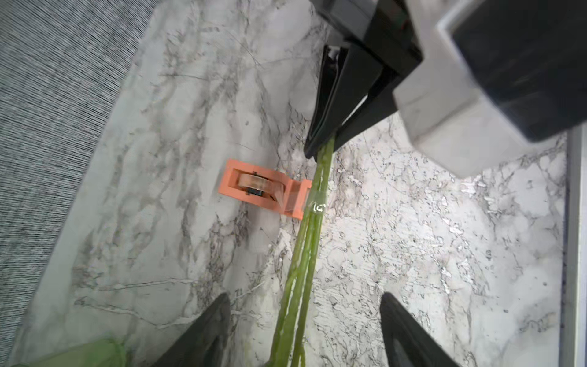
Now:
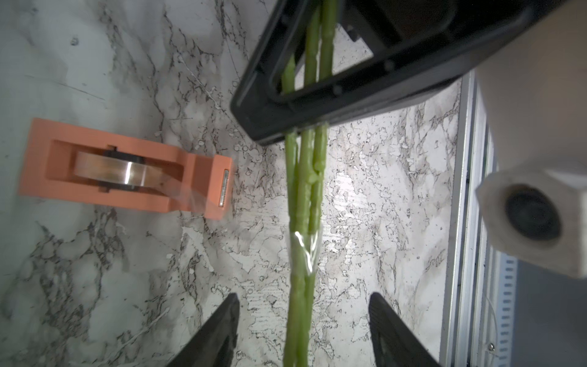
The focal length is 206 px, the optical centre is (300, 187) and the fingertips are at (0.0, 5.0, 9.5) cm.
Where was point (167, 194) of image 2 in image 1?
[275, 200]
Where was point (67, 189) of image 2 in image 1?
[234, 192]
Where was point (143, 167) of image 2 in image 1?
[267, 181]
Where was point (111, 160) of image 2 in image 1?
[254, 177]
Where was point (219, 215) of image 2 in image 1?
[300, 216]
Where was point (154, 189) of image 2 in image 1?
[270, 195]
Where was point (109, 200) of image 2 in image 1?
[249, 199]
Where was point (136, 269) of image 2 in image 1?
[251, 249]
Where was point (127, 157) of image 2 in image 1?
[260, 176]
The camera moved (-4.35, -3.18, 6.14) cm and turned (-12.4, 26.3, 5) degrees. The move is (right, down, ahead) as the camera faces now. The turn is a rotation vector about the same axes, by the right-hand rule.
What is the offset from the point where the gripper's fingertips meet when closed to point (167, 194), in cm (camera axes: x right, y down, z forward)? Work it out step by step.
In image 1: (275, 200)
Lens distortion: small
Without the rotation = (275, 200) rotated by (12.4, -26.3, -5) degrees = (163, 160)
Parallax in y = 160 - 194 = -34 px
Pixels from centre = 160 - 187 = -27 px
Depth = (focal length * move down - pixels from centre * move ahead) / parallax = (206 * (-3.18) - (-27) * 6.14) / (-34) = (-655.08 - (-165.78)) / (-34) = -489.3 / (-34) = 14.4 cm
Right of the camera = (x - centre x) * depth / focal length = (167 - 300) * 14.4 / 206 = -9.3 cm
Down from the camera = (y - centre y) * depth / focal length = (194 - 187) * 14.4 / 206 = 0.5 cm
From the fingertips = (right, down, depth) - fingertips = (-9.3, 0.5, 14.4) - (0.0, 5.0, 9.5) = (-9.3, -4.5, 4.9) cm
Would the fingertips close on that exact spot? no
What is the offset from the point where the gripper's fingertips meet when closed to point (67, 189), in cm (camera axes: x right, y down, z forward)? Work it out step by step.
In image 1: (234, 192)
Lens distortion: small
Without the rotation = (234, 192) rotated by (12.4, -26.3, -5) degrees = (96, 153)
Parallax in y = 153 - 189 = -36 px
Pixels from centre = 153 - 187 = -34 px
Depth = (focal length * move down - pixels from centre * move ahead) / parallax = (206 * (-3.18) - (-34) * 6.14) / (-36) = (-655.08 - (-208.76)) / (-36) = -446.32 / (-36) = 12.4 cm
Right of the camera = (x - centre x) * depth / focal length = (67 - 300) * 12.4 / 206 = -14.0 cm
Down from the camera = (y - centre y) * depth / focal length = (189 - 187) * 12.4 / 206 = 0.1 cm
From the fingertips = (right, down, depth) - fingertips = (-14.0, 0.1, 12.4) - (0.0, 5.0, 9.5) = (-14.0, -4.9, 2.9) cm
Would the fingertips close on that exact spot? no
